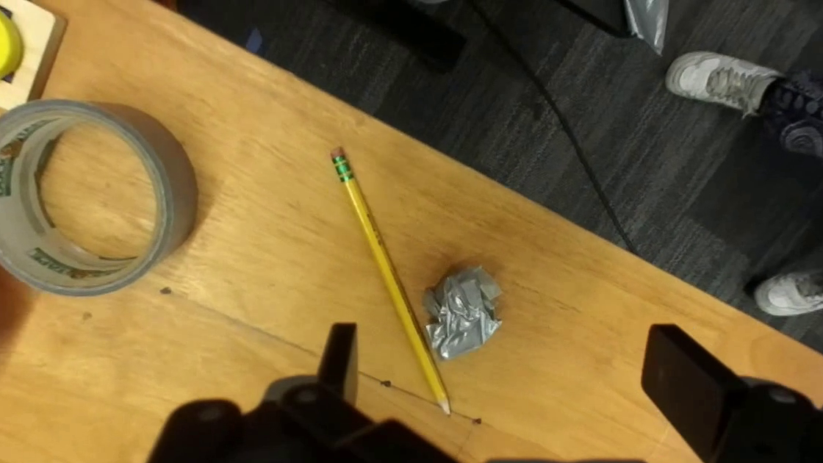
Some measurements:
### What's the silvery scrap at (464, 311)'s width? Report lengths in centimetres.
4.8 centimetres

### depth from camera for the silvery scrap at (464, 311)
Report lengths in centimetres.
31.7 centimetres

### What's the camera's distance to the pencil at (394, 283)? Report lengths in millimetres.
323 millimetres

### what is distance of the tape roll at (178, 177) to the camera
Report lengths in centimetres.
27.0 centimetres

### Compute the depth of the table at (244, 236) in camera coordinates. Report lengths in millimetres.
312 millimetres

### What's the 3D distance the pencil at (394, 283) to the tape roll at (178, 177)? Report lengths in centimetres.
13.2 centimetres

